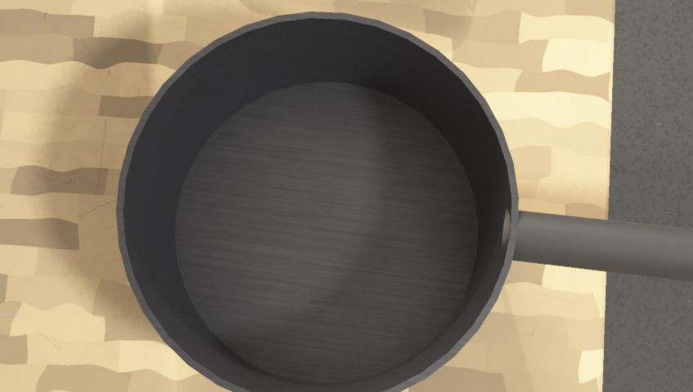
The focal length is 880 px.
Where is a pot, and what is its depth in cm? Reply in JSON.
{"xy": [337, 210], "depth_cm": 46.4}
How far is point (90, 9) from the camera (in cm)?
48.7
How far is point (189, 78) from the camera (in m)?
0.39
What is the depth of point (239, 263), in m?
0.46
